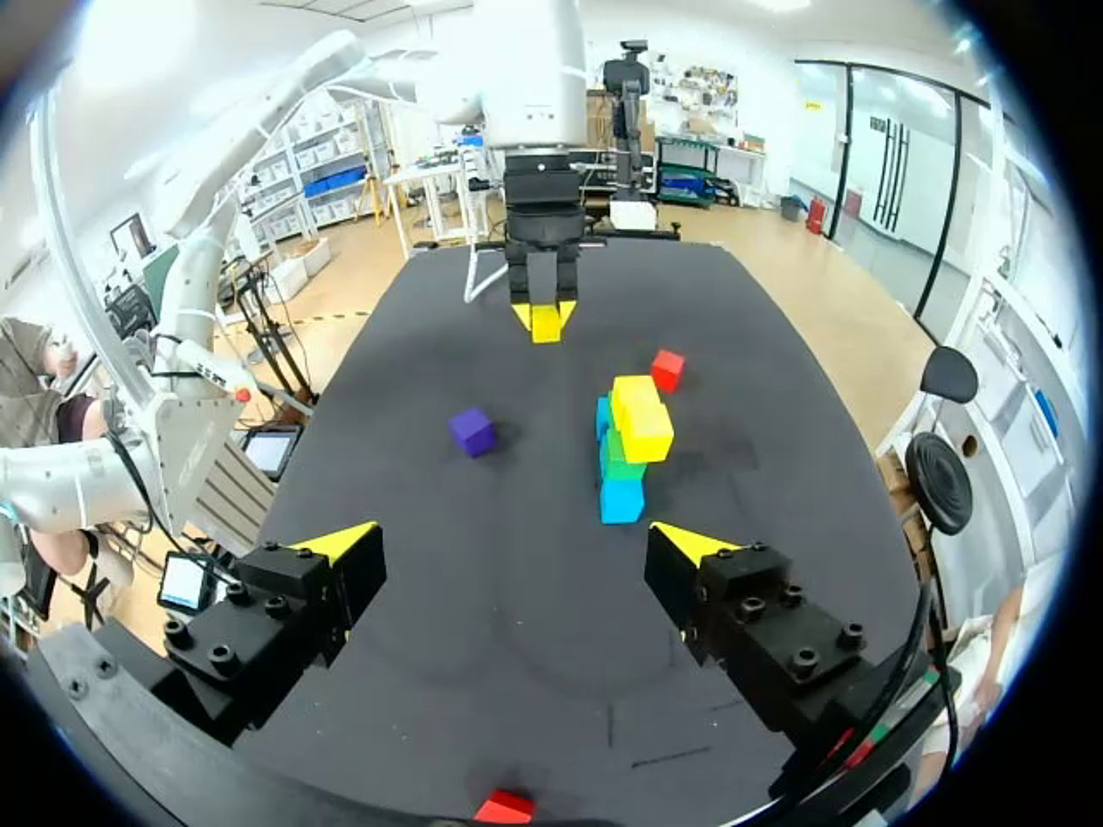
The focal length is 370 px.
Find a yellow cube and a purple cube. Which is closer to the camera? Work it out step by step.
Yellow cube: at (545, 317), depth: about 40.5 cm
Purple cube: at (473, 429), depth: about 32.9 cm
Compare the depths: 32.9 < 40.5
Answer: purple cube
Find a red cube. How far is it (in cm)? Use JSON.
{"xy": [667, 366], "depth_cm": 37.1}
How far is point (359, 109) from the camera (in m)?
2.685
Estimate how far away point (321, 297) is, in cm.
232.2
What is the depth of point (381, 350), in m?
0.478
